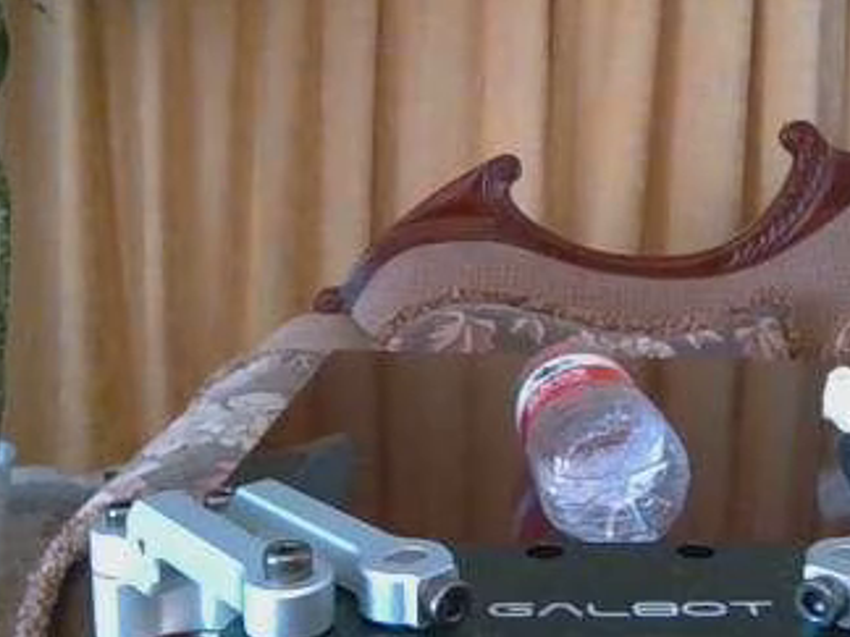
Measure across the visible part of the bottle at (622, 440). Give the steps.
Real span ~ 6.5 cm
Edges: (528, 465), (675, 427)
Apparent span = sqrt((675 - 528)**2 + (465 - 427)**2) = 152 px
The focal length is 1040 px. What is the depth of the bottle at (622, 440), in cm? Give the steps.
Distance = focal length * real span / apparent span = 1040 * 6.5 / 152 = 44.5 cm
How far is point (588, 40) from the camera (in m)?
2.480
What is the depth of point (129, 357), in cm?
249.0
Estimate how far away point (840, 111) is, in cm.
248.3
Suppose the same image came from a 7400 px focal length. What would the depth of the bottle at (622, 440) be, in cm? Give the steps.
Distance = focal length * real span / apparent span = 7400 * 6.5 / 152 = 316.4 cm
